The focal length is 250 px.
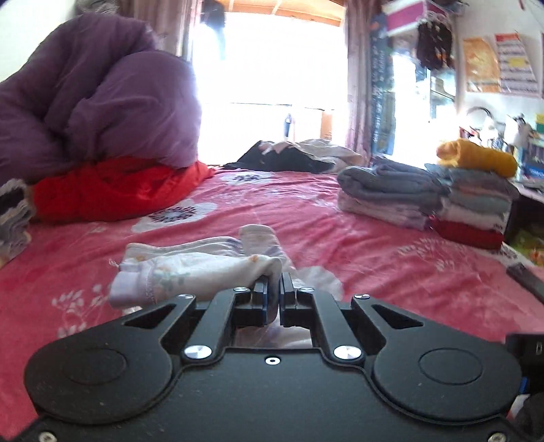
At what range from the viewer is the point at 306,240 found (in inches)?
18.33

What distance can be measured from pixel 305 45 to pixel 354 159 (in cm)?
272.7

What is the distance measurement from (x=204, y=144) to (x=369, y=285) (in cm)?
322.7

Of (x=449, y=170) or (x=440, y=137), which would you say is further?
(x=440, y=137)

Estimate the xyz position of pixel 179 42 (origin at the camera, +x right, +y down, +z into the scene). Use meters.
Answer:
(-0.793, -1.482, 1.642)

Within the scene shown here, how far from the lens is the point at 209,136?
10.530 ft

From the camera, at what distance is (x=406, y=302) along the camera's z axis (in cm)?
30.8

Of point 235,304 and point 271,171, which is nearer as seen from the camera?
point 235,304

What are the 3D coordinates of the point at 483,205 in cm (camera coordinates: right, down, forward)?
(47.5, -3.2, 42.6)

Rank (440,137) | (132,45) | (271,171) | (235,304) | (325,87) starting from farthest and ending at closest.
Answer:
(325,87) > (440,137) > (271,171) > (132,45) > (235,304)

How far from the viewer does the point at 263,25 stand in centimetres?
276.6

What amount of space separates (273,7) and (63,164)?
3409 millimetres

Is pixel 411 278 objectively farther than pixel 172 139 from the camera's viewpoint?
No

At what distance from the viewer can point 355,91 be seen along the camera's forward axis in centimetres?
207.4

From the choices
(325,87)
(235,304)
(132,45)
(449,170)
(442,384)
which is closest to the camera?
(442,384)

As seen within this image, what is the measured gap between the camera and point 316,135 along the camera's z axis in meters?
3.494

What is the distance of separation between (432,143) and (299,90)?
87.90 inches

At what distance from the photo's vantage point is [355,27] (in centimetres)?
183.1

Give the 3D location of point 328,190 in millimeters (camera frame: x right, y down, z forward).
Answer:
(181, -92, 813)

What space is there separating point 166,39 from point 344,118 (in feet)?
5.901

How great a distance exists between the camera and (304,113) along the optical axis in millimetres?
3347

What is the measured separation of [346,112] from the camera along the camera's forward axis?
218.1 centimetres

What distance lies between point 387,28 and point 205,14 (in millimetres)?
1873
